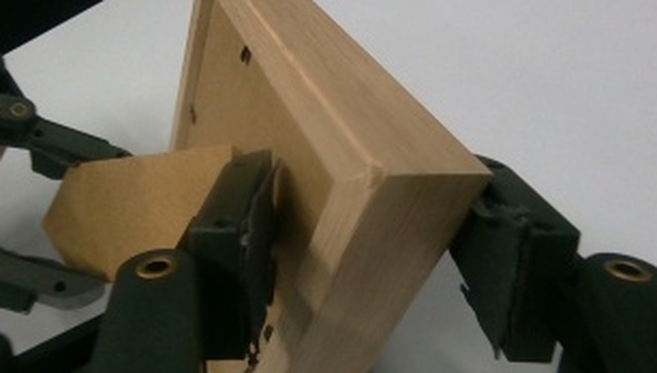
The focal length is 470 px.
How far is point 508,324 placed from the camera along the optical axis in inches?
2.95

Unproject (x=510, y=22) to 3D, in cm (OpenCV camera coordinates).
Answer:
(10.3, -9.3, 26.2)

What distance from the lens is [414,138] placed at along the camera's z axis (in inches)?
3.07

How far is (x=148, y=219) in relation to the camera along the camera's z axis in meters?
0.142

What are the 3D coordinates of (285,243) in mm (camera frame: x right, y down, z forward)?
(-9, 11, 94)

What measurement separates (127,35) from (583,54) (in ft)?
1.097

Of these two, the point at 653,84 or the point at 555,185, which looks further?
the point at 653,84

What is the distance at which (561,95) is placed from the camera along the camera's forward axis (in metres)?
0.218

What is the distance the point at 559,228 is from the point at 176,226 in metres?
0.106

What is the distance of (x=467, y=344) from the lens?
158mm

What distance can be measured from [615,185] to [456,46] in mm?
117

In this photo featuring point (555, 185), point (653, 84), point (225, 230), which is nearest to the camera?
point (225, 230)

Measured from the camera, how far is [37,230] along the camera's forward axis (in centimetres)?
24.7

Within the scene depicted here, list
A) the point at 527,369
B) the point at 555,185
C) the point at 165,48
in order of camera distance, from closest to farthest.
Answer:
1. the point at 527,369
2. the point at 555,185
3. the point at 165,48

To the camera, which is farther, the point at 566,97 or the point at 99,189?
the point at 566,97

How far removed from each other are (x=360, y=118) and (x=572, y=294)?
0.041 metres

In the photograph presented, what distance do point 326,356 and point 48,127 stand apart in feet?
0.421

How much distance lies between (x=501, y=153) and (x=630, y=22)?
110 mm

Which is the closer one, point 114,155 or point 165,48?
point 114,155

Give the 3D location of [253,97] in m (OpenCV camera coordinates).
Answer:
(-0.019, -0.023, 0.117)

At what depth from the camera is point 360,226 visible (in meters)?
0.070

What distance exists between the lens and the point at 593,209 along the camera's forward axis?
0.178 m

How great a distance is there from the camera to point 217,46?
0.157 metres
